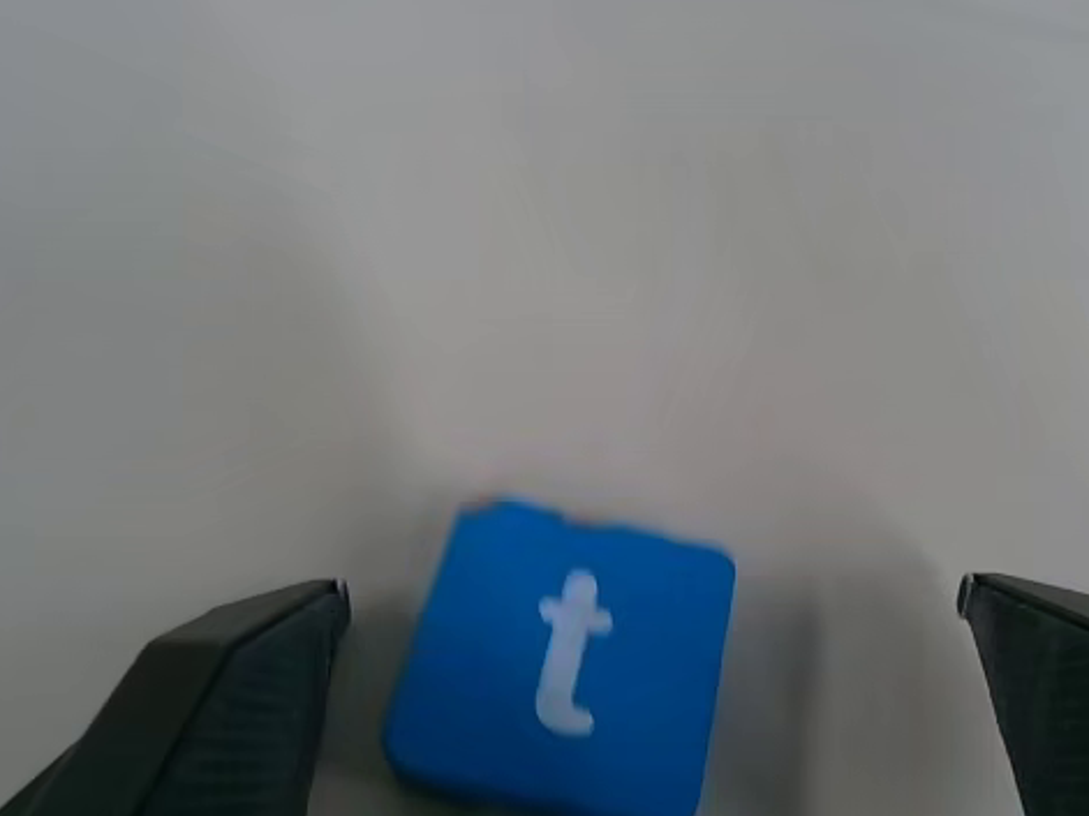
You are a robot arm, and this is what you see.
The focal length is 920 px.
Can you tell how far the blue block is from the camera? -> 96 mm.
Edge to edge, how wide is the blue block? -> 33 mm.
